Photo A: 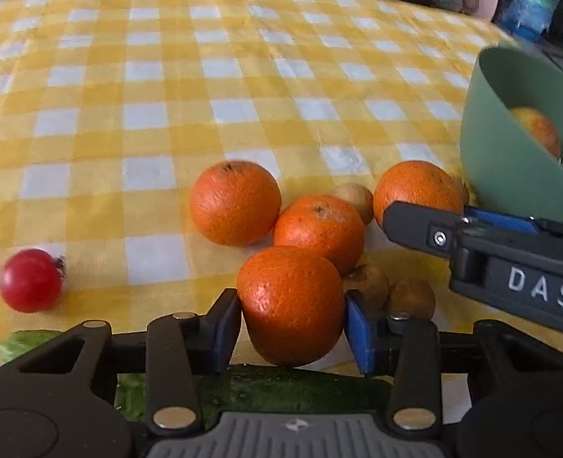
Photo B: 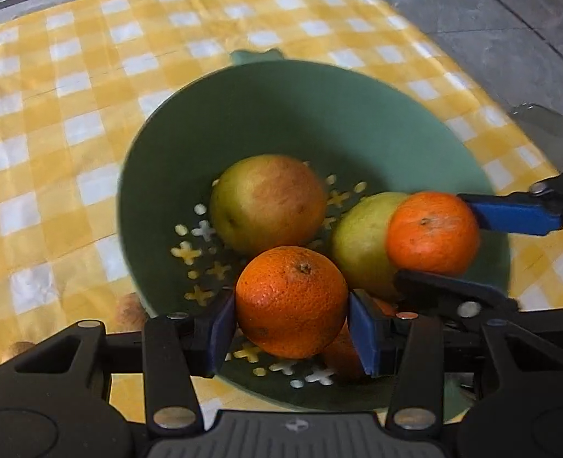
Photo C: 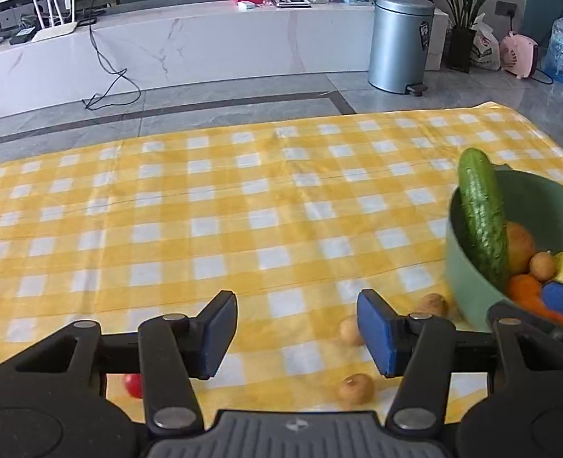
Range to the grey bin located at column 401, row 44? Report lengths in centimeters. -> 145.8 cm
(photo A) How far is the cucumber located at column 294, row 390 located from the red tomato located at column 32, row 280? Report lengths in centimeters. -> 11.7 cm
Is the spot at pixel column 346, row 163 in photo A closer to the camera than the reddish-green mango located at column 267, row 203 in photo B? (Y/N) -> N
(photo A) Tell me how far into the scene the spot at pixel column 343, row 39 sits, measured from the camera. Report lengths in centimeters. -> 37.8 cm
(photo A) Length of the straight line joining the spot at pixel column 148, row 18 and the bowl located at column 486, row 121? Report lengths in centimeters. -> 31.1 cm
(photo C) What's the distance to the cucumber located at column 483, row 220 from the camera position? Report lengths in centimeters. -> 30.7 cm
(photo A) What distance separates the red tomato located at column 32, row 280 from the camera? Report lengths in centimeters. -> 15.1 cm
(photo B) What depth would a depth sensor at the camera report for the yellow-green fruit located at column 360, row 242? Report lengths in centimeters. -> 21.0 cm
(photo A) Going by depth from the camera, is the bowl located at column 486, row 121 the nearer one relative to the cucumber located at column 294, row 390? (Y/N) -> N
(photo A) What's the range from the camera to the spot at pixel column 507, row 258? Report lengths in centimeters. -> 9.6 cm
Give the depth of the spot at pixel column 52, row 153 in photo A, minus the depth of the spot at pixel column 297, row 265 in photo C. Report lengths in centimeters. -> -16.2 cm
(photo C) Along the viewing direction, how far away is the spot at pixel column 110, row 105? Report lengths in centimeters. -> 151.3 cm
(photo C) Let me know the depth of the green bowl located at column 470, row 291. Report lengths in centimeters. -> 28.8 cm
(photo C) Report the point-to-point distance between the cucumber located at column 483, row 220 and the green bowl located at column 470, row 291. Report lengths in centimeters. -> 6.3 cm
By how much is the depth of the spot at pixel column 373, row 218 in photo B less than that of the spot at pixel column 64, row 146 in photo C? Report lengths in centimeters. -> 107.8 cm
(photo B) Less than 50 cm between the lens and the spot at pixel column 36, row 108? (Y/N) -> Y
